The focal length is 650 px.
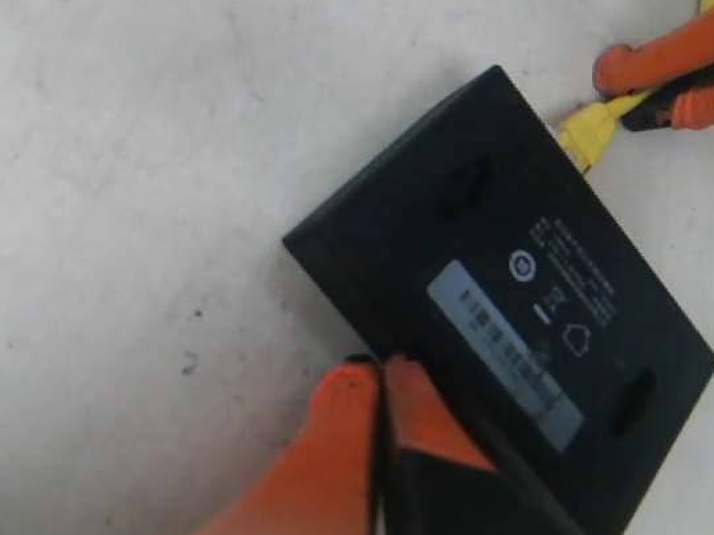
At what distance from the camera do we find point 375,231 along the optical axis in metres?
0.106

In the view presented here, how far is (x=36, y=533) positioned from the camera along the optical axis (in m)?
0.103

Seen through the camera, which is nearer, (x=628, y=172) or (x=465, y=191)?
(x=465, y=191)

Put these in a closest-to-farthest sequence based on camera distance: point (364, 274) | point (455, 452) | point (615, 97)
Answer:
1. point (455, 452)
2. point (364, 274)
3. point (615, 97)

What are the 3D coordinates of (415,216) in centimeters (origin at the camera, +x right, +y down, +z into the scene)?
(1.0, -0.9, 11.0)

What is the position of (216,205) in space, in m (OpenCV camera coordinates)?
(-0.026, -0.011, 0.122)

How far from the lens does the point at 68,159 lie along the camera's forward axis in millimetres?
112

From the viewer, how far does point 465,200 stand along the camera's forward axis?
0.114m

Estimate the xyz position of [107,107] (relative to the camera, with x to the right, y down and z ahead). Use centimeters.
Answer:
(-4.4, -2.8, 11.6)

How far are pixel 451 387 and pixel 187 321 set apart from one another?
0.156 feet

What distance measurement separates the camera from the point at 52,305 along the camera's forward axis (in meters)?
0.108

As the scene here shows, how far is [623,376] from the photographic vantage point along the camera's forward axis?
0.126m

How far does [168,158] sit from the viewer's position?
4.70 inches

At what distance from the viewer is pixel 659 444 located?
0.422 feet

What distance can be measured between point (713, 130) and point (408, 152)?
0.122 metres

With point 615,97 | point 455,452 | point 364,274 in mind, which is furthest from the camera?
point 615,97

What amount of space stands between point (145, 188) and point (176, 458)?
0.047 metres

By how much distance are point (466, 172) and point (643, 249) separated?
75 millimetres

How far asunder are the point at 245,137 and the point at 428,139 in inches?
1.44

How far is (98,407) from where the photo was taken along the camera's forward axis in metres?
0.109

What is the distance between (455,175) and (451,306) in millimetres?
23

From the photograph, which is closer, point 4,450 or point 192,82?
point 4,450
